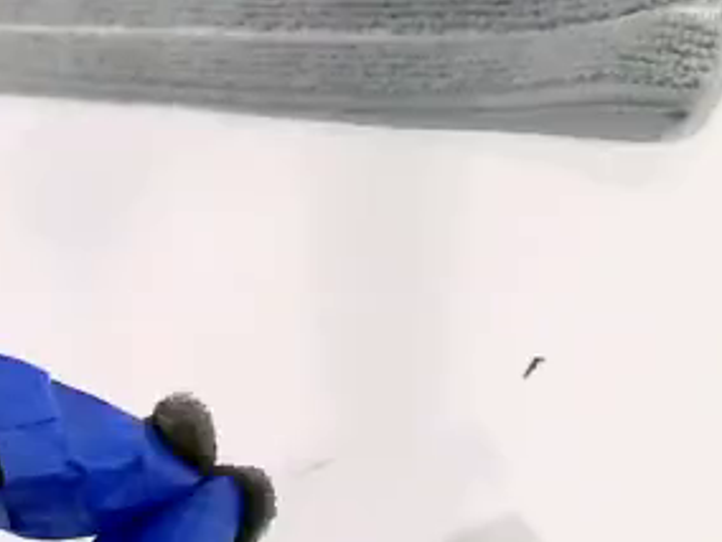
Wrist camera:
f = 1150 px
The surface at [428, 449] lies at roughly 26 cm from the camera.
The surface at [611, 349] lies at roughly 23 cm from the camera.
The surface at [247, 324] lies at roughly 28 cm from the camera.
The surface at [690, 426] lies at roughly 23 cm from the camera.
